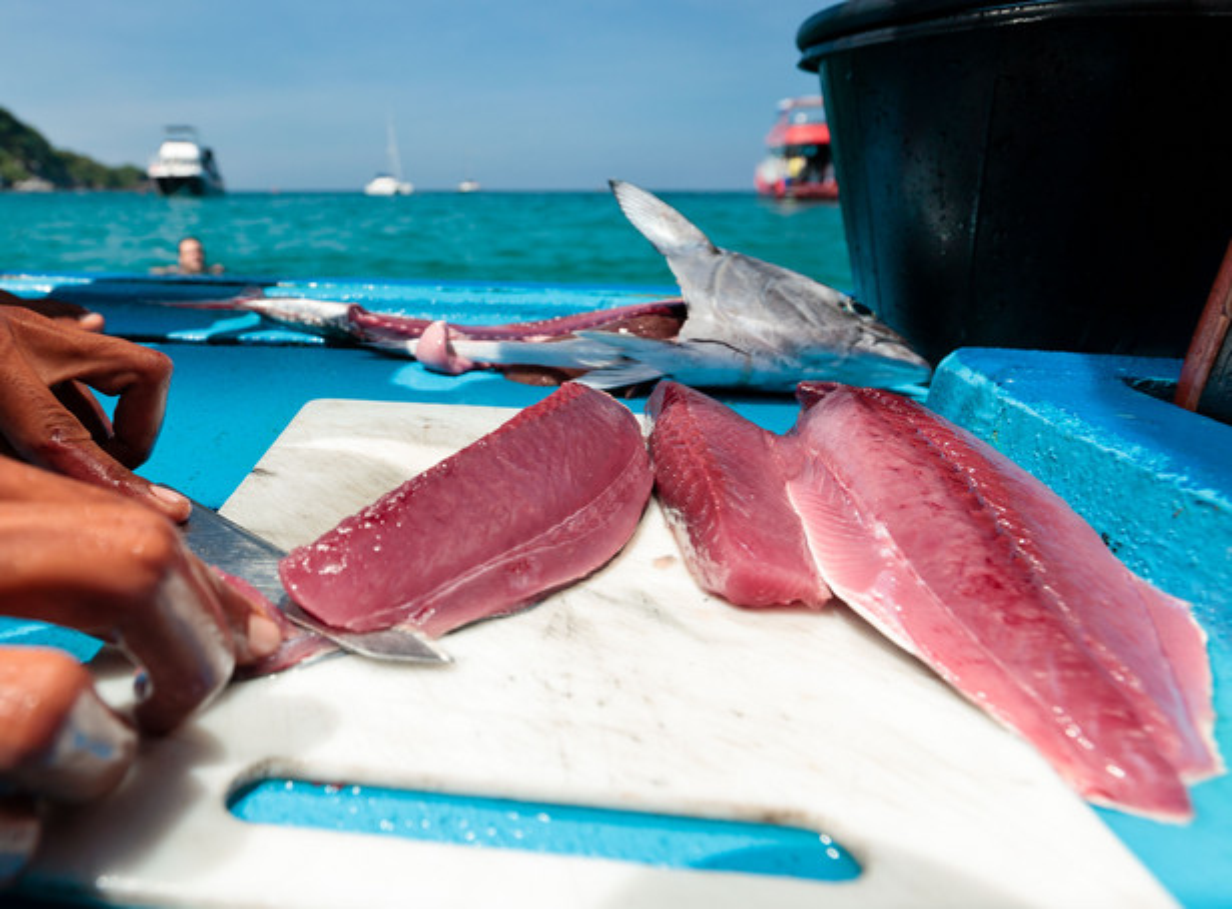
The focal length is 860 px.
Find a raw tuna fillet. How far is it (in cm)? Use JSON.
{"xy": [485, 523], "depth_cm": 36.5}
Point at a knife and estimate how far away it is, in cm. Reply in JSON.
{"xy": [269, 585], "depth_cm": 33.2}
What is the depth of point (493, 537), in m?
0.363
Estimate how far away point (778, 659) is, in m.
0.337
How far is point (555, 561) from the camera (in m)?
0.376
